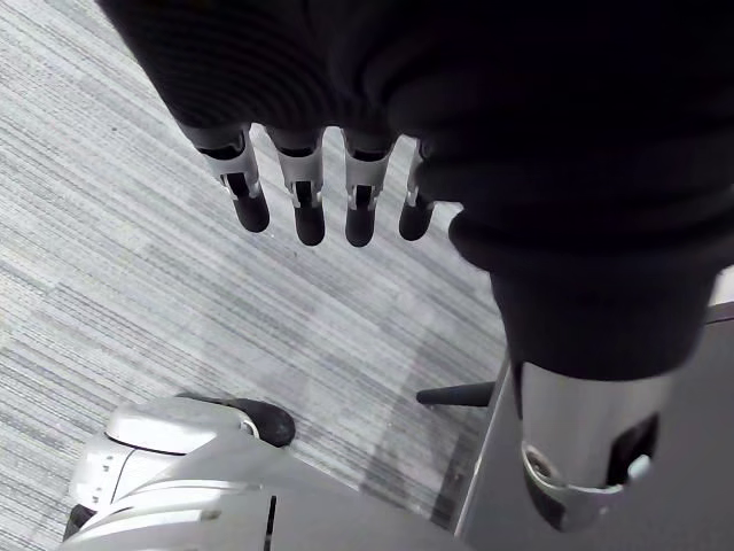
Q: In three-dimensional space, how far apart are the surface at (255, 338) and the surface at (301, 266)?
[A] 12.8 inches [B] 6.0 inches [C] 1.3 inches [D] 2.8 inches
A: B
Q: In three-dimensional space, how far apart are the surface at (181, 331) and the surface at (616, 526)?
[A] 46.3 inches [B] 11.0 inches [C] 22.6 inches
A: C
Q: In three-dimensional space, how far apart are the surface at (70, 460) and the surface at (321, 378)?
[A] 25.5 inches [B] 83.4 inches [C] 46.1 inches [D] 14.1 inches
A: D
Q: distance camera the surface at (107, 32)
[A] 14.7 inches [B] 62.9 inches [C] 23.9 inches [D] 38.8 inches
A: C
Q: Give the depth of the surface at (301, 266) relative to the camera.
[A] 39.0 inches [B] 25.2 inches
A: B
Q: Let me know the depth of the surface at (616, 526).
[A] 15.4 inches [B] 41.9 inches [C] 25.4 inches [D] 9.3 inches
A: D
